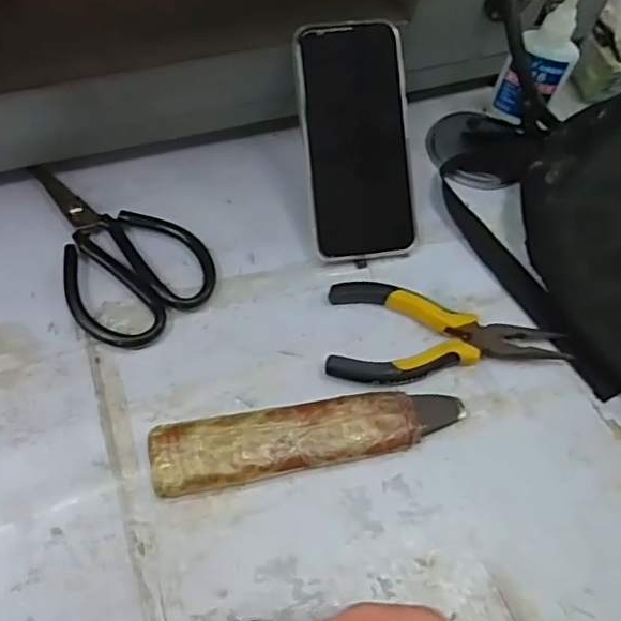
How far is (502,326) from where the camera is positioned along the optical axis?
1.415 ft

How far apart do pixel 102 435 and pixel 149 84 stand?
0.253m

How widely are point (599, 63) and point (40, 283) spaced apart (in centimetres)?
48.1

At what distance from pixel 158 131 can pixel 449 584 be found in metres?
0.357

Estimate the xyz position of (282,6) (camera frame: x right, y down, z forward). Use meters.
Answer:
(-0.023, -0.229, 0.462)

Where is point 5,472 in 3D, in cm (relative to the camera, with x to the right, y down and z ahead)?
(-17.9, 9.4, 35.6)

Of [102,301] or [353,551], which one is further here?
[102,301]

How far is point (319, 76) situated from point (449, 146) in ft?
0.457

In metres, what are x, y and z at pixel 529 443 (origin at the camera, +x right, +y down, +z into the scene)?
(0.132, 0.081, 0.406)

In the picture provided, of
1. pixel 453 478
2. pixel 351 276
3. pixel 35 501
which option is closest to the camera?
pixel 35 501

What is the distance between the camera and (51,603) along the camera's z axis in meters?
0.330

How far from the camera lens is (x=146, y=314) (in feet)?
1.357

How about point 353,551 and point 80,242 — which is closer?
point 353,551

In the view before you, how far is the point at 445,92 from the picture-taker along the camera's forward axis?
54.3 cm

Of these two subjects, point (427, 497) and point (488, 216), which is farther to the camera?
point (488, 216)

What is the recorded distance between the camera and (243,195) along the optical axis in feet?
1.558

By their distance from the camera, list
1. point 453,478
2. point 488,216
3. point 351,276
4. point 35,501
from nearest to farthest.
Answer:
point 35,501
point 453,478
point 351,276
point 488,216

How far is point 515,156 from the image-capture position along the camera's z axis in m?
0.506

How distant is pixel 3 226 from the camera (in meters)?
0.427

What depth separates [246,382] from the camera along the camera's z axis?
0.403 meters

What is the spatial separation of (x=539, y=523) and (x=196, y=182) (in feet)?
1.064

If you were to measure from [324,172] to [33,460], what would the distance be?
0.266m

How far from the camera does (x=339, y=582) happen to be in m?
0.353
